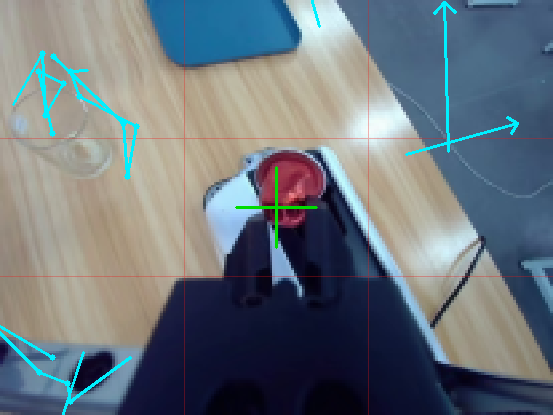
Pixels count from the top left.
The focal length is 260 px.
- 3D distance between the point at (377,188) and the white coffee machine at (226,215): 0.3 metres
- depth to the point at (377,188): 0.4 metres
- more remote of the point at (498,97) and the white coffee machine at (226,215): the point at (498,97)
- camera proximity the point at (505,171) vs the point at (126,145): the point at (126,145)
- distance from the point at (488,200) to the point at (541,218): 0.4 metres
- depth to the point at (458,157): 1.5 metres
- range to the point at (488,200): 1.5 metres
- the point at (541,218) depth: 1.6 metres
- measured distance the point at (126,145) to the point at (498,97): 2.3 metres
